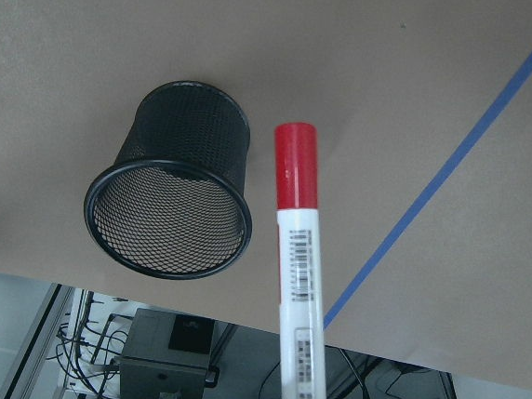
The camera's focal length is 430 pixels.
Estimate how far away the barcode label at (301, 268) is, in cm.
14.1
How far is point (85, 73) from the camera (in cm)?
29.2
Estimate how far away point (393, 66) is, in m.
0.287
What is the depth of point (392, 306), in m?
0.466
